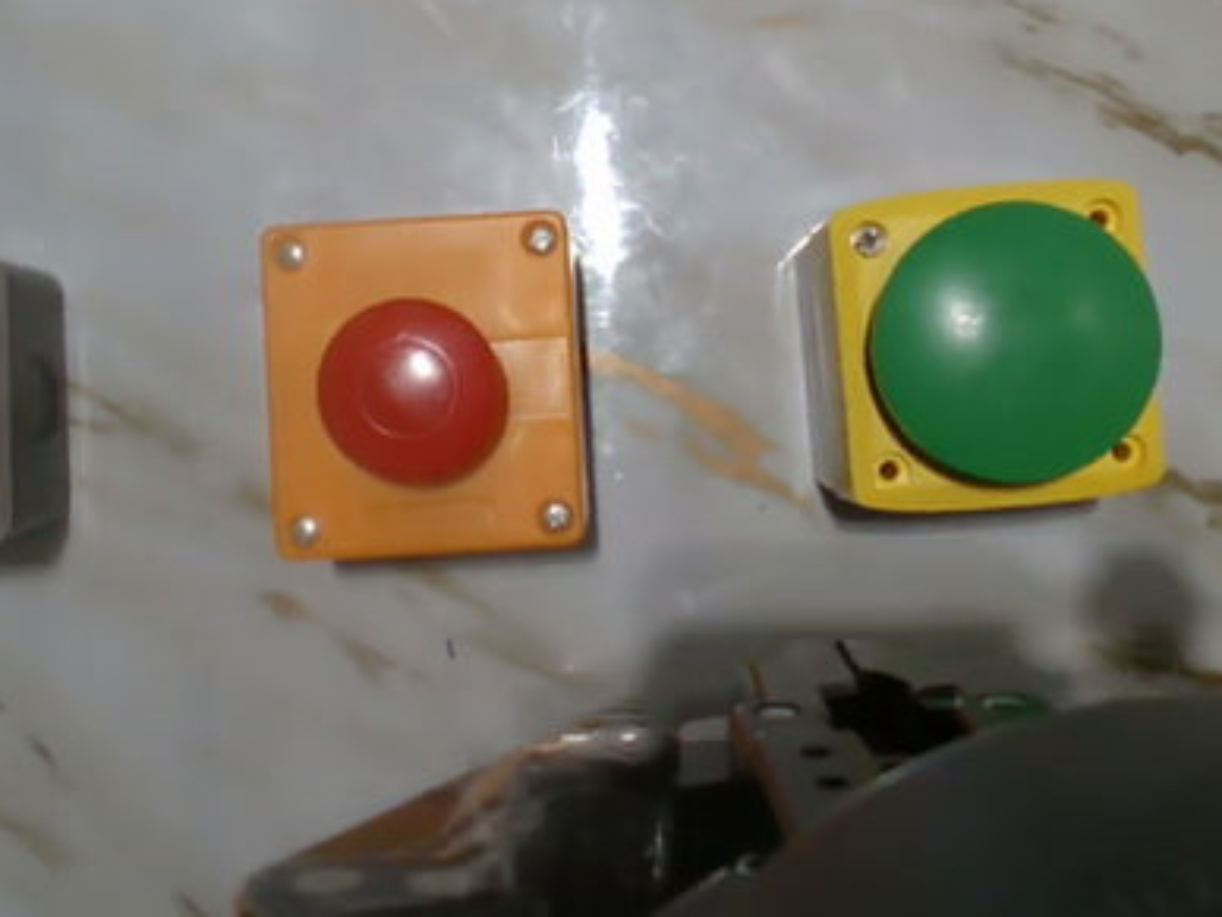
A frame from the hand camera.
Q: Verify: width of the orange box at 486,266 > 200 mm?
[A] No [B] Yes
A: A
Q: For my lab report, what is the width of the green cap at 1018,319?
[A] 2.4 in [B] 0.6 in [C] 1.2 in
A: A
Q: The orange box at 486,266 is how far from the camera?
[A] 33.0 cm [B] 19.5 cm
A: A
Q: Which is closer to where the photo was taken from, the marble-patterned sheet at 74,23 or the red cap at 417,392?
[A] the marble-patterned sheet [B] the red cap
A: B
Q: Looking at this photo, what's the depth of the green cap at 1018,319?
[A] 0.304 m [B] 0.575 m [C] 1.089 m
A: A
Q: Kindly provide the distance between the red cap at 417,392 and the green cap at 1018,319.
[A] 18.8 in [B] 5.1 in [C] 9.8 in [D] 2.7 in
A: B
